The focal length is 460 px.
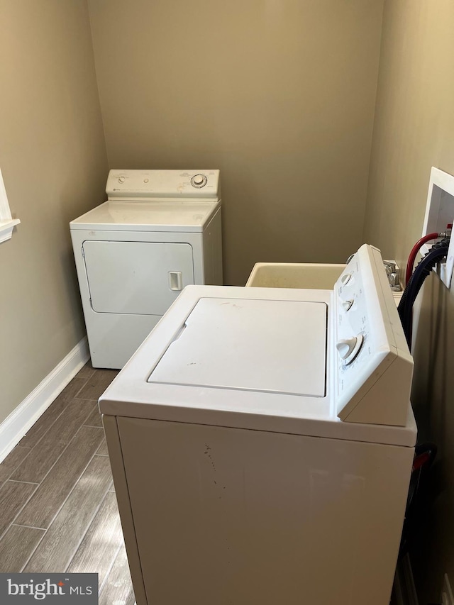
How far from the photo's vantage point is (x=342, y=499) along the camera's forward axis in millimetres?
967

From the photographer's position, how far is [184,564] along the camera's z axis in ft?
3.76

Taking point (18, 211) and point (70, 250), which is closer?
point (18, 211)

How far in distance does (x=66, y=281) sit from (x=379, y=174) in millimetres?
1765

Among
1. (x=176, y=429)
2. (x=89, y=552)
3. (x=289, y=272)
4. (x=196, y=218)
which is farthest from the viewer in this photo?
(x=196, y=218)

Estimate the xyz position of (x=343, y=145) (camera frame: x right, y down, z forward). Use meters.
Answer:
(0.71, -0.95, 2.80)

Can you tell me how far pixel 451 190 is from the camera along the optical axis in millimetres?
1068

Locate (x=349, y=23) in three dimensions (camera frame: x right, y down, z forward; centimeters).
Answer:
(68, -155, 256)

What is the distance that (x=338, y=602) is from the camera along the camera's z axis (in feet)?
3.58

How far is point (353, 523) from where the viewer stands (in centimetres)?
98

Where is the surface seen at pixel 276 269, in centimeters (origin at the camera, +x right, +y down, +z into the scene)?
(22, -14, 204)

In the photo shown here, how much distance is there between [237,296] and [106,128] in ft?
6.83

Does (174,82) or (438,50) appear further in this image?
(174,82)

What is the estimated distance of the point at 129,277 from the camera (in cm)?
245

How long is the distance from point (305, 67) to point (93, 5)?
1.29m

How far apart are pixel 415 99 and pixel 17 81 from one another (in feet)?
5.56

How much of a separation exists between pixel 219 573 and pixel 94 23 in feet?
9.59

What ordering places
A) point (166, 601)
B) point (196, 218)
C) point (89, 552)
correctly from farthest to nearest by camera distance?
1. point (196, 218)
2. point (89, 552)
3. point (166, 601)

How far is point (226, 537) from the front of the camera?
108 centimetres

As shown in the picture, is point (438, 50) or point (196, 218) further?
point (196, 218)

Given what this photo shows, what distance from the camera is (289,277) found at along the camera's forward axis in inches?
80.3

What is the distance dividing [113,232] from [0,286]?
2.01 ft

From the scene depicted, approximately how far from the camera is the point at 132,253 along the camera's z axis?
2402 millimetres
